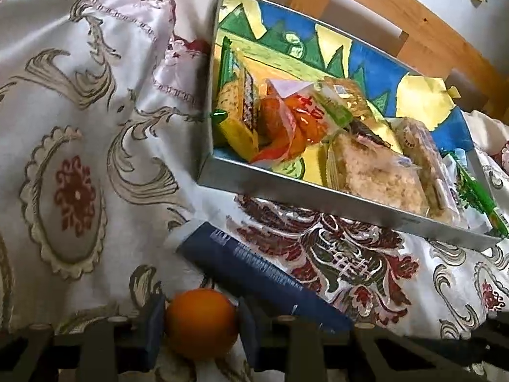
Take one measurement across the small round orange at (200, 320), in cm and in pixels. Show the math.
Physical size ~ 3.1 cm
Edges: (199, 288), (203, 361)
Size in the image = sqrt((203 - 199)**2 + (361 - 288)**2) = 73 px
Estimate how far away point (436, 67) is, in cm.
44.6
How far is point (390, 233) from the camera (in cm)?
27.2
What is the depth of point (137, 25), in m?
0.276
